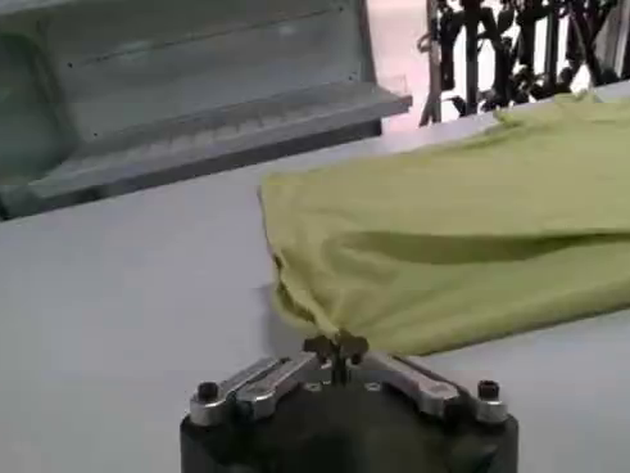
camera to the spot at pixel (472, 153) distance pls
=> 0.443 m
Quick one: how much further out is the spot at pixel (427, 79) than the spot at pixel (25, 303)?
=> 1.042 m
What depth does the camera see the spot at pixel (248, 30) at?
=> 1.212 m
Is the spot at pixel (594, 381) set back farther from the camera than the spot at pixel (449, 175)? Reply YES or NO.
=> NO
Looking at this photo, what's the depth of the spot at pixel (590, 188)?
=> 0.336 m
